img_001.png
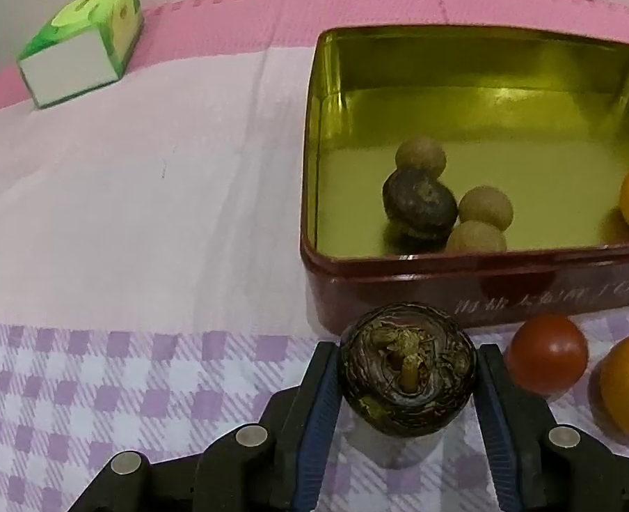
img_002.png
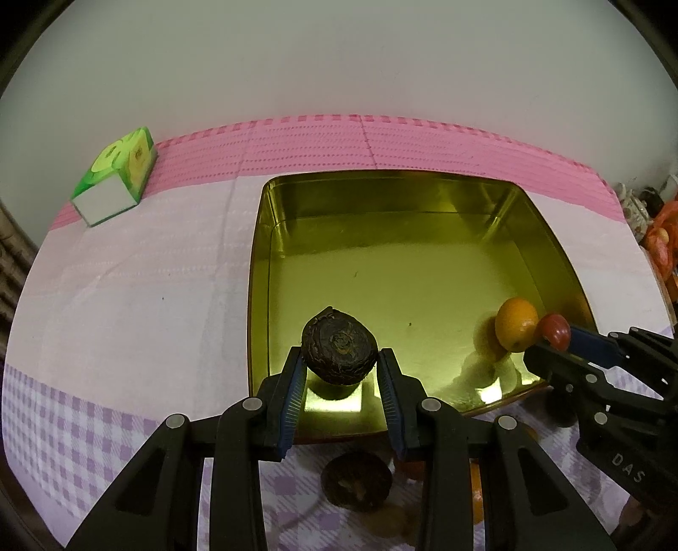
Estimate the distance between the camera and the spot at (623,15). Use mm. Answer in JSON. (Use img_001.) {"result_mm": 341}
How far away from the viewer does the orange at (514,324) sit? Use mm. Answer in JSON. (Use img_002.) {"result_mm": 147}
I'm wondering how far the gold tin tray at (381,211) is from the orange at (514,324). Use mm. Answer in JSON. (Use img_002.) {"result_mm": 148}
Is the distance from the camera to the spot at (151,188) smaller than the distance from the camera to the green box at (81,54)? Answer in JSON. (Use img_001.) {"result": true}
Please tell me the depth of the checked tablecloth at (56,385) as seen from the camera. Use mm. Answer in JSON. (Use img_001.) {"result_mm": 175}
